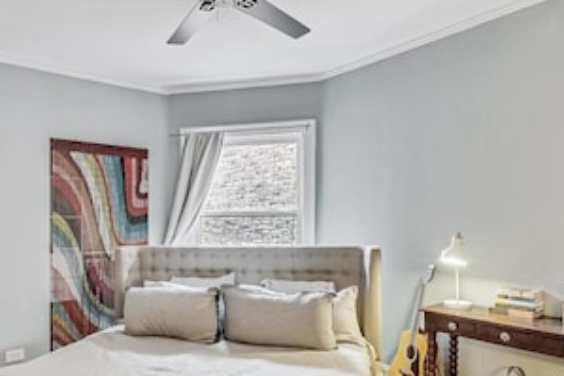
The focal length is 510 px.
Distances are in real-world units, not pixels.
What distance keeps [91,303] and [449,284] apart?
2939 millimetres

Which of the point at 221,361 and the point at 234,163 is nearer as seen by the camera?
the point at 221,361

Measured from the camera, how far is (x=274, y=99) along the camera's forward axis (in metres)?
4.75

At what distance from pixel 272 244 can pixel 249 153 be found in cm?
88

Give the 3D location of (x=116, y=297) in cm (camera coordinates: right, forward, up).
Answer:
(-149, 432, -98)

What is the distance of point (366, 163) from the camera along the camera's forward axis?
4.27 m

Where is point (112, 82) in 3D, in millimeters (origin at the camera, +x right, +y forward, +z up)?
(-1546, 4600, 921)

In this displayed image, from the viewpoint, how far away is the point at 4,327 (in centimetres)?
370

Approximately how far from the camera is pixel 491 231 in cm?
348

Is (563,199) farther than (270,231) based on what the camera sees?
No

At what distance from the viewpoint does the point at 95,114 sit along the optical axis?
4473mm

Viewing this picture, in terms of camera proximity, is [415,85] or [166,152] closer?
[415,85]

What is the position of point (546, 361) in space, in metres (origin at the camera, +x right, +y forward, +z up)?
(1.56, 3.12, -1.06)

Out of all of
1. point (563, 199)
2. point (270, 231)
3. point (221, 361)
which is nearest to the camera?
point (221, 361)

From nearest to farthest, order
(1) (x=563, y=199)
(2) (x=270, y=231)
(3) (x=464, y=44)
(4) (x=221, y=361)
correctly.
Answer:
(4) (x=221, y=361)
(1) (x=563, y=199)
(3) (x=464, y=44)
(2) (x=270, y=231)

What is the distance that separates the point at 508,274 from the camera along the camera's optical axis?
3356 mm

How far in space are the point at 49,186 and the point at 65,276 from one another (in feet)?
2.53

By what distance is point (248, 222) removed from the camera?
15.4 feet

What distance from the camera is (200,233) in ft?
15.7

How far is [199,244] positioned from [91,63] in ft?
5.87

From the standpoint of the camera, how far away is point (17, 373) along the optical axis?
2.29 meters

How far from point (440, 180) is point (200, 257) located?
1.91 m

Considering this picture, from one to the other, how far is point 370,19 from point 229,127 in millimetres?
1643
